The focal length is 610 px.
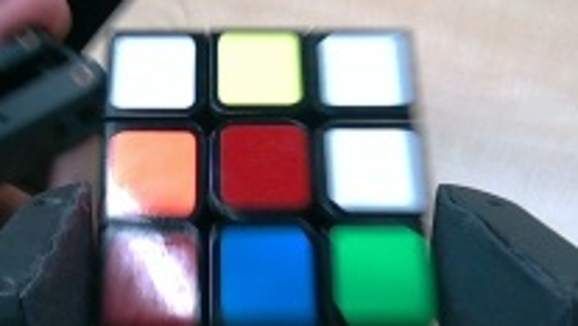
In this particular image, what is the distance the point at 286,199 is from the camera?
4.27 inches

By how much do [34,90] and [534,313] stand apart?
127 millimetres

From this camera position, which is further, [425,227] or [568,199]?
[568,199]

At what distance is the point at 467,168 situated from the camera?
0.733ft

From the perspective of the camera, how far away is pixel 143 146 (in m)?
0.11

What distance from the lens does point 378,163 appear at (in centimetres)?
10.0

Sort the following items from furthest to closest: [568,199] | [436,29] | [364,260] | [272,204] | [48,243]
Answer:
[436,29] > [568,199] > [272,204] > [364,260] > [48,243]

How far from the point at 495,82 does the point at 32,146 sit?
0.554 ft

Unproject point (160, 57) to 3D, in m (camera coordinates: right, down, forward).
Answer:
(-0.024, -0.019, 0.110)

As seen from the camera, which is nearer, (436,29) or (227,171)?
(227,171)

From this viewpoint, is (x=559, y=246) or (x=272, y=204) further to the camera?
(x=272, y=204)

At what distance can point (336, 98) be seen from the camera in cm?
10.5

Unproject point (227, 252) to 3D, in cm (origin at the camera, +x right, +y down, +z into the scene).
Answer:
(-1.2, 1.7, 11.3)

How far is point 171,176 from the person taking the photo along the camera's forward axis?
4.64 inches

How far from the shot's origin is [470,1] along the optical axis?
269 mm

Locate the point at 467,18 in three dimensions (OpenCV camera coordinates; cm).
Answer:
(7.3, -6.0, 26.4)

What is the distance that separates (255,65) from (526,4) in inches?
7.00

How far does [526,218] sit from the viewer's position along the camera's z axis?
8.9cm

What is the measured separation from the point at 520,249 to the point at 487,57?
182mm

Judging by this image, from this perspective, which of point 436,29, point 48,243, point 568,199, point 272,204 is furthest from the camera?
point 436,29

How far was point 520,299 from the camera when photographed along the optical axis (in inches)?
3.03

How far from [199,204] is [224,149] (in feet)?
0.04

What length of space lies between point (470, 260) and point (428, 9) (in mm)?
210
